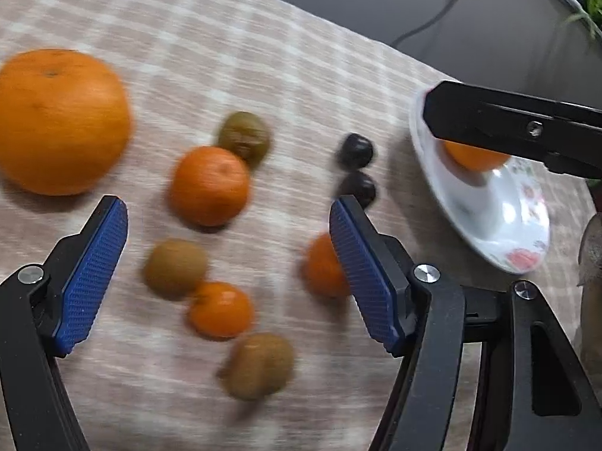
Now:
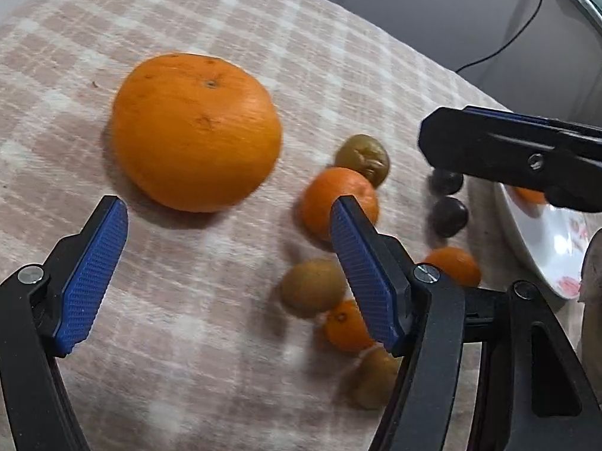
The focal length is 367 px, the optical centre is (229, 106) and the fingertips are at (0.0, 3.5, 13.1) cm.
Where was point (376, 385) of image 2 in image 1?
[243, 373]
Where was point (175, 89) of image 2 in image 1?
[17, 81]
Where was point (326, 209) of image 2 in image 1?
[188, 190]
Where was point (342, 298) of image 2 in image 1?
[203, 280]
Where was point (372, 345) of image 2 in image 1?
[251, 328]
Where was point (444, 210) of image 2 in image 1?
[350, 186]
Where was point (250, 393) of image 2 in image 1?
[110, 372]
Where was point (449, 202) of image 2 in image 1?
[357, 176]
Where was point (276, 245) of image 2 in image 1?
[143, 227]
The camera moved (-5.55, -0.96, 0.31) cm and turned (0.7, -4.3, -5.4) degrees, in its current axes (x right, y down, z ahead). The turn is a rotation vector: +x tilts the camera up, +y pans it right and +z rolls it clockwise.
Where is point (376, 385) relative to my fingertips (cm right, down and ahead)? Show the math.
Match in image 1: (243, 373)
Lens distortion: too large to triangulate
Depth by eye: about 10.8 cm
Right of the camera: about 6.0 cm
Down from the camera: about 11.3 cm
Offset = (right, down, depth) - fingertips = (6.0, 11.3, 10.8) - (0.0, 3.5, 13.1) = (6.0, 7.8, -2.3) cm
Between the fingers? no
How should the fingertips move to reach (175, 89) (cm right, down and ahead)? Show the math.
Match in image 1: (17, 81)
Lens distortion: too large to triangulate
Depth by eye: about 13.7 cm
Right of the camera = (x - centre x) * depth / focal length = (175 - 229) * 13.7 / 367 = -2.0 cm
Down from the camera = (y - centre y) * depth / focal length = (89 - 106) * 13.7 / 367 = -0.6 cm
Offset = (right, down, depth) - fingertips = (-2.0, -0.6, 13.7) - (0.0, 3.5, 13.1) = (-2.0, -4.1, 0.6) cm
Between the fingers? no
